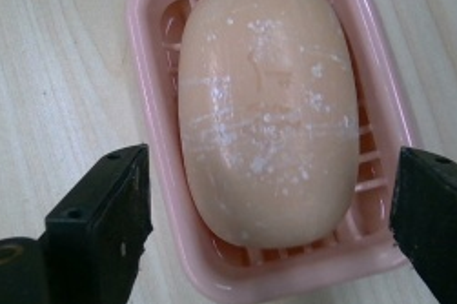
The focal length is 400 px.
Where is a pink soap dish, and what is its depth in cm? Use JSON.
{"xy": [243, 275], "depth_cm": 13.0}
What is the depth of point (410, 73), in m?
0.168
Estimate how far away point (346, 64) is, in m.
0.128
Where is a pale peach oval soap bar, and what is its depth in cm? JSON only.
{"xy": [268, 128], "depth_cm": 12.1}
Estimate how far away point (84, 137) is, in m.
0.168
